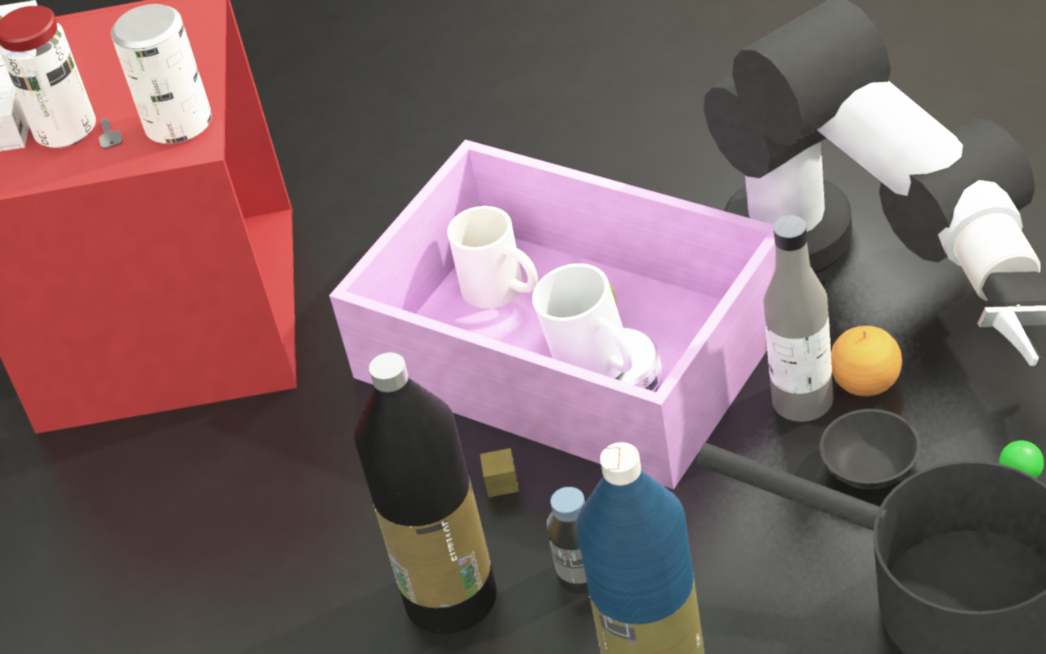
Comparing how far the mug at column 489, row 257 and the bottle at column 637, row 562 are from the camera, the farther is the mug.
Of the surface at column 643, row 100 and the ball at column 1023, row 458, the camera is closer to the ball at column 1023, row 458.
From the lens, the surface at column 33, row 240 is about 1.97 m away.
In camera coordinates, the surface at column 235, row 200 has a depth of 1.96 m.
